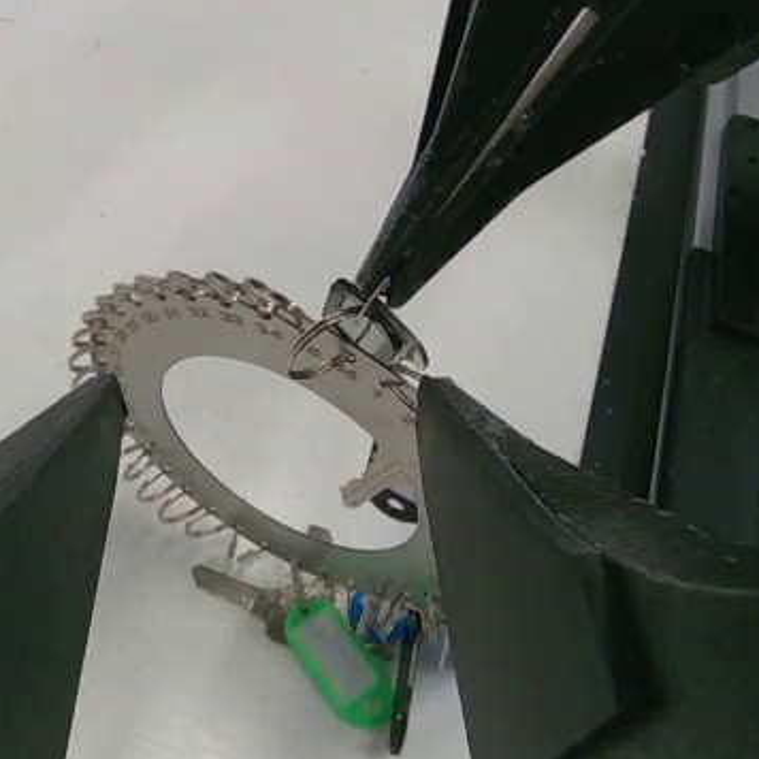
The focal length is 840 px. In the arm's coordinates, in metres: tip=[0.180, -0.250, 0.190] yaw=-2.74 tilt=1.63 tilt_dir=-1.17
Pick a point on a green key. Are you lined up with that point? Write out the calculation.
Green key: pixel (348, 674)
Where the gripper would land if lowered vertically: (225, 710)
Error right in the picture ≈ 0.042 m
Error up in the picture ≈ 0.012 m
Picture right, in the arm's axes = (cos(yaw), sin(yaw)) = (cos(-2.74), sin(-2.74)) = (-0.920, -0.391)
Picture up, in the arm's axes = (-sin(yaw), cos(yaw)) = (0.391, -0.920)
Move = error right * picture right + error up * picture up = 0.042 * (-0.920, -0.391) + 0.012 * (0.391, -0.920) = (-0.034, -0.027) m
New position = tip + move = (0.180, -0.250) + (-0.034, -0.027) = (0.146, -0.277) m
Distance to move = sqrt((-0.034)^2 + (-0.027)^2) = 0.043 m
Lined up (within 0.02 m)? 0.043 >= 0.02, so no
